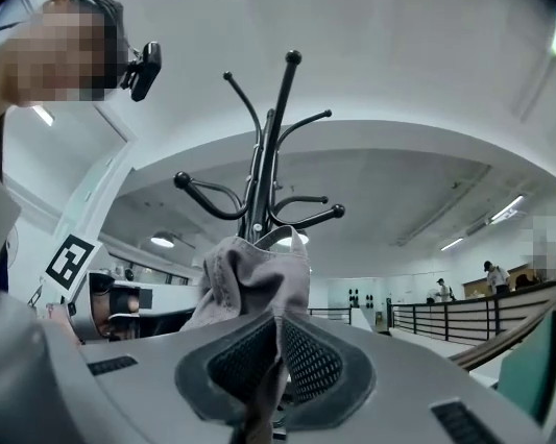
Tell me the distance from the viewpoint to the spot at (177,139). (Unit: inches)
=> Depth: 41.8 in.
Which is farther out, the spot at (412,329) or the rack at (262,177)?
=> The spot at (412,329) is farther.
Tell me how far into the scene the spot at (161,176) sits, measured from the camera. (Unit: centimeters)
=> Looks like 113.7 cm.
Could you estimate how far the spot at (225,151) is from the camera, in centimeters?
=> Around 96.8 cm.
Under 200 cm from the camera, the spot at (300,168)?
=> no
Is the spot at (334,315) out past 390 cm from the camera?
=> yes
